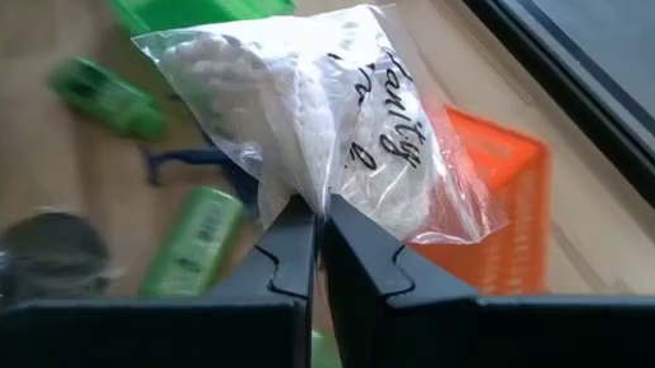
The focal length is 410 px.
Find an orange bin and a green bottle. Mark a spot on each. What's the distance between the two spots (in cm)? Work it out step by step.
Orange bin: pixel (498, 265), depth ≈ 26.3 cm
Green bottle: pixel (90, 87), depth ≈ 30.9 cm
Difference in the image plane ≈ 30.8 cm
Depth difference = 30.9 - 26.3 = 4.6 cm
Distance = √(difference in the image plane² + depth difference²) = √(30.8² + 4.6²) = 31.1 cm
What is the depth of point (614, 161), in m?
0.34
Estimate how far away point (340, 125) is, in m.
0.11
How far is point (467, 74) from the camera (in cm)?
38.4
